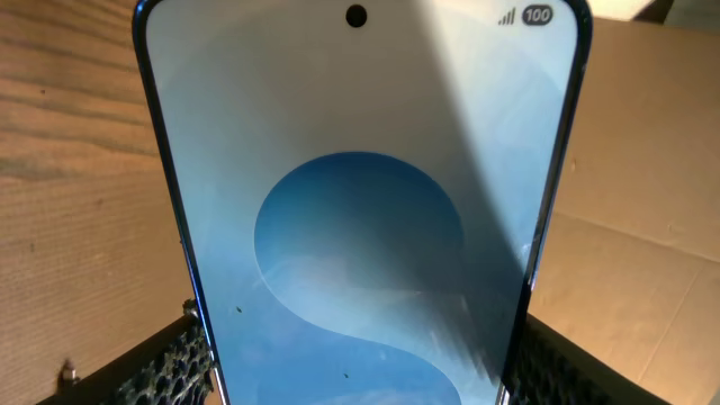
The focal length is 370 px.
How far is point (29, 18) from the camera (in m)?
0.16
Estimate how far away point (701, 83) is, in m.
0.68
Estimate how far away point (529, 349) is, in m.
0.08
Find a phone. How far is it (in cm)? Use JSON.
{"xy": [363, 117], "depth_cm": 6.5}
